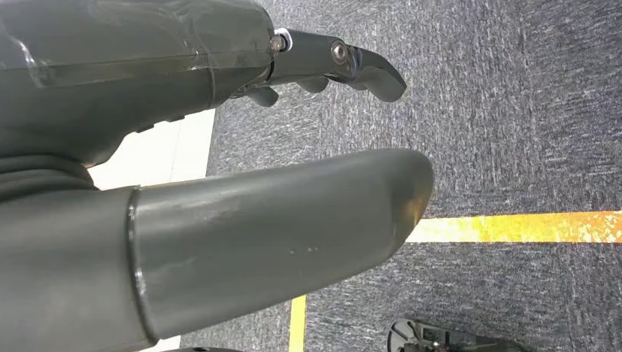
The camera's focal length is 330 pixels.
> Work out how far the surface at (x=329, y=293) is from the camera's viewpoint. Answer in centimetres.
The surface at (x=329, y=293) sits about 65.1 cm away.
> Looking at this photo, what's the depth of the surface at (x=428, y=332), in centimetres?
About 47.3 cm.
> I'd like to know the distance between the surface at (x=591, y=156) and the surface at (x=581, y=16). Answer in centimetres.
Looks like 21.3 cm.
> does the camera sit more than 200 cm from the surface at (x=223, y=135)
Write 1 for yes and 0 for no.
0
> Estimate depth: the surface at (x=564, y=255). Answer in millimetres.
I'd say 394 mm.
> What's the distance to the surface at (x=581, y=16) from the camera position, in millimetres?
It's 461 mm away.
